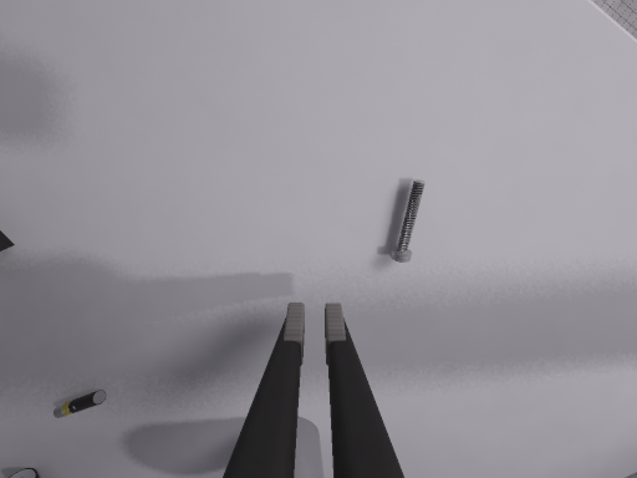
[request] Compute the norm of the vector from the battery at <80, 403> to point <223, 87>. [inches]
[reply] approx. 10 inches
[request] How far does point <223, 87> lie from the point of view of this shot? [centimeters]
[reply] approx. 11 centimeters
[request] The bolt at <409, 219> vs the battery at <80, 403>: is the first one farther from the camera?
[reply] no
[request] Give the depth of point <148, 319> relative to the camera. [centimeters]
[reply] approx. 17 centimeters
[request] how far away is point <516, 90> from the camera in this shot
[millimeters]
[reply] approx. 112 millimeters
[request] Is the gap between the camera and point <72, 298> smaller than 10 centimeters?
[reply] no
